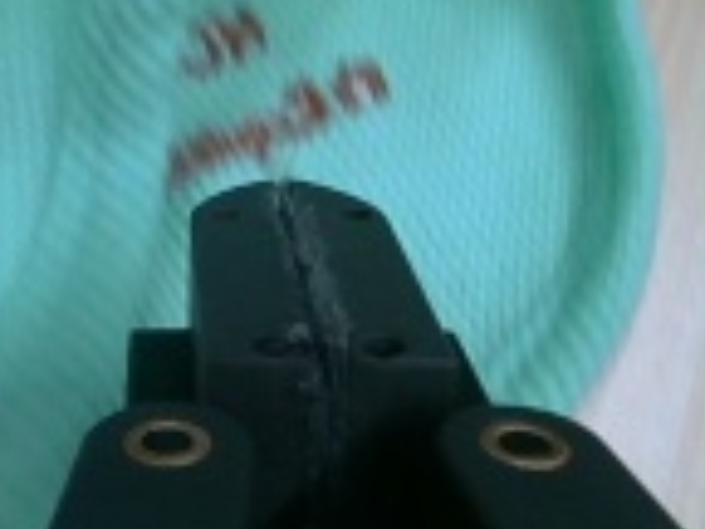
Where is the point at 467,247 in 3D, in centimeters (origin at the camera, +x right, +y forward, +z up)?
(1.7, 16.5, 0.3)

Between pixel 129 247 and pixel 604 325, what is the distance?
0.075 meters

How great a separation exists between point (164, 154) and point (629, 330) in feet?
0.252

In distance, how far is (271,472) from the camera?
0.079 meters

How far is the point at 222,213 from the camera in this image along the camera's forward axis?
10.1 centimetres

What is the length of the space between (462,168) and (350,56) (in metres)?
0.025

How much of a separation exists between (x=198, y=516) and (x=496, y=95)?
125 mm

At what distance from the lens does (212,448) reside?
0.071 meters

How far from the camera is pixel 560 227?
0.171 m

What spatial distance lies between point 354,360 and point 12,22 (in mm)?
92

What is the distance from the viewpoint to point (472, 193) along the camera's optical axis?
6.63 inches

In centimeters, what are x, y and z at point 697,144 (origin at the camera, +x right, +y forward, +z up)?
(5.6, 18.5, 2.0)

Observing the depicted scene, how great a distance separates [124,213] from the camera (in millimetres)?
129

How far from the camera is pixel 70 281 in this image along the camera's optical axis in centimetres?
12.6

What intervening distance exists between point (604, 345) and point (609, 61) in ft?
0.158

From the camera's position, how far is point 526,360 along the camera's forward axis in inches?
6.31

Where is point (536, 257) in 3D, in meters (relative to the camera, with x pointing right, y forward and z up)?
(0.027, 0.167, 0.001)

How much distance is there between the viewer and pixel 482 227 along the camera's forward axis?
0.167m
